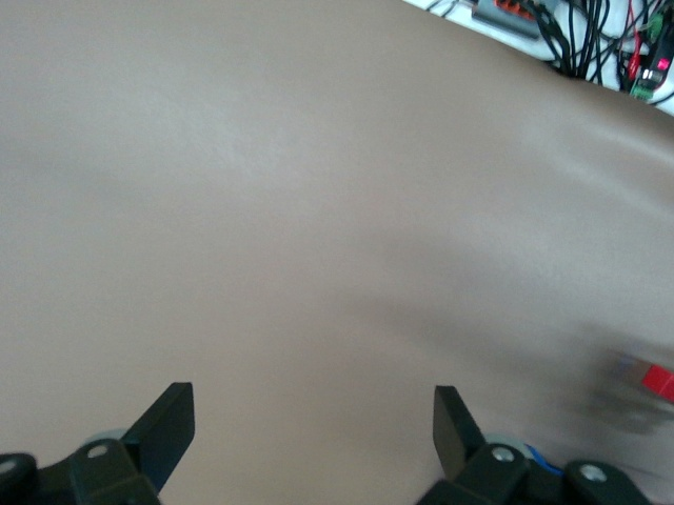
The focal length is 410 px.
What distance separates the spot at 610,338 from the camera? Measure in cm.
59.2

Where along the depth axis is the spot at 459,219, counting from the camera? Measure in cm.
56.9

How far is the spot at 298,249 from me, looking through this camera? Measure in cm.
57.8

Estimate depth: the spot at 145,307. Measure in cm.
59.1

Depth to the spot at 263,175, please. Measure in cm.
56.3

Along the viewing direction, how far away is the spot at 430,350? Measure in cm.
59.7

What depth would a depth sensor at the camera report for the spot at 383,161? Measure in cm.
55.9

